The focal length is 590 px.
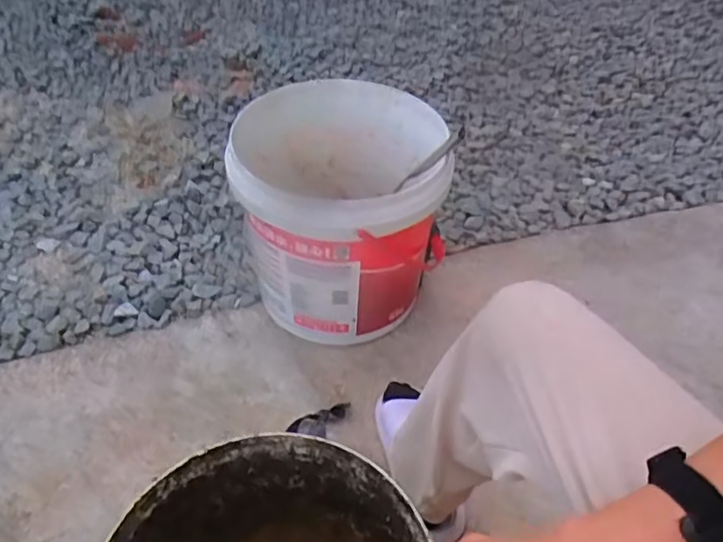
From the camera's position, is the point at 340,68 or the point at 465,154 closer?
the point at 465,154

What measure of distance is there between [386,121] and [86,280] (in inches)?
23.11

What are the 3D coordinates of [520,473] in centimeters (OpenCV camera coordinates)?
(12.1, 15.4, 45.3)

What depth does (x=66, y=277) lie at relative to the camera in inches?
40.99

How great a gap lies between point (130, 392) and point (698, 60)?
1.845 meters

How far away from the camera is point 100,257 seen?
42.29 inches

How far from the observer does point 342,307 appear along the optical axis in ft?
2.980

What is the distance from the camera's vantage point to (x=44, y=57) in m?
1.479

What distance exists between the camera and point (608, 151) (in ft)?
4.736

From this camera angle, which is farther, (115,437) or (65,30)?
(65,30)

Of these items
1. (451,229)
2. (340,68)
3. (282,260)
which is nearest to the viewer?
(282,260)

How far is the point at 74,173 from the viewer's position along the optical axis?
4.013ft

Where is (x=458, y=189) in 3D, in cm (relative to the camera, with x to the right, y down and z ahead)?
(21.3, -17.7, 129.8)

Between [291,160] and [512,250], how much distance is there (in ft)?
1.480

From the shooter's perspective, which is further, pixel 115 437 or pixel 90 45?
pixel 90 45

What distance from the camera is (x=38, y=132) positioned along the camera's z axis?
1.294 meters

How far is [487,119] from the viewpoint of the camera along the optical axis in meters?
1.500

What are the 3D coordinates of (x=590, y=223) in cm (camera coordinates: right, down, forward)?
(48.1, -9.9, 124.8)

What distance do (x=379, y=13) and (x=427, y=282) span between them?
1.105 m

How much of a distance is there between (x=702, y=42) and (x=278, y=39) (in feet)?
4.383

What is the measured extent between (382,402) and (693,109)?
129.8 centimetres

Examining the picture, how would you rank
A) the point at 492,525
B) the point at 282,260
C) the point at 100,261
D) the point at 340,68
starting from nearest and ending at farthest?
the point at 492,525 < the point at 282,260 < the point at 100,261 < the point at 340,68

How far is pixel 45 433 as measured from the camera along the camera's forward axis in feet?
2.779
